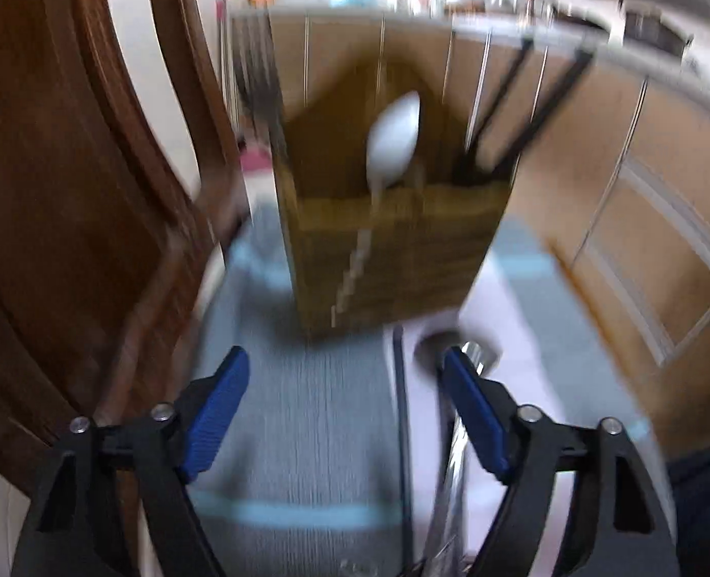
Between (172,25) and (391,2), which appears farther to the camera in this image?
(391,2)

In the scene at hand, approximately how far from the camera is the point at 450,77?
1.350 meters

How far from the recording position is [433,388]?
222 millimetres

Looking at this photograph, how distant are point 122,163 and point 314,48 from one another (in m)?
1.608

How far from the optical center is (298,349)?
23.8cm

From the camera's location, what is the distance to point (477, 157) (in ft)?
0.612

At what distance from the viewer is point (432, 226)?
6.71 inches

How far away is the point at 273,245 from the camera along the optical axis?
0.311 metres

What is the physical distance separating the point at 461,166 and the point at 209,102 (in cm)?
19.8

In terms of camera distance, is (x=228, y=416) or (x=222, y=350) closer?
(x=228, y=416)

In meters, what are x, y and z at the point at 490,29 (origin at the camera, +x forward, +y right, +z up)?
(0.874, 0.582, 1.059)

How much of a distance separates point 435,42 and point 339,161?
5.496 ft

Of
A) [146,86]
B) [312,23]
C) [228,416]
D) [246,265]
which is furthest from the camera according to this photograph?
[312,23]

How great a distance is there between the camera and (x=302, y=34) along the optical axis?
1170mm

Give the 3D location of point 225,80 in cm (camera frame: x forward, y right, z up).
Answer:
(103.4, -55.4, 88.2)

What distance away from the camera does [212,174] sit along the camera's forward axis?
9.26 inches

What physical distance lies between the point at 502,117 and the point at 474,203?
3.729 feet

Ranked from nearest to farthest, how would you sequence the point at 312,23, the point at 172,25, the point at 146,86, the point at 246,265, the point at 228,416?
the point at 228,416
the point at 172,25
the point at 246,265
the point at 146,86
the point at 312,23

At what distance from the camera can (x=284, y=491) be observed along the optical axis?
16.1cm

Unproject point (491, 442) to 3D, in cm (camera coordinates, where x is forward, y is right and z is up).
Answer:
(7.0, 3.6, -4.1)

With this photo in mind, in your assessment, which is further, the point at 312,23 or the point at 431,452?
the point at 312,23

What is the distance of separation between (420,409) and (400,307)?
0.252ft

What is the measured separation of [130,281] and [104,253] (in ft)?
0.077
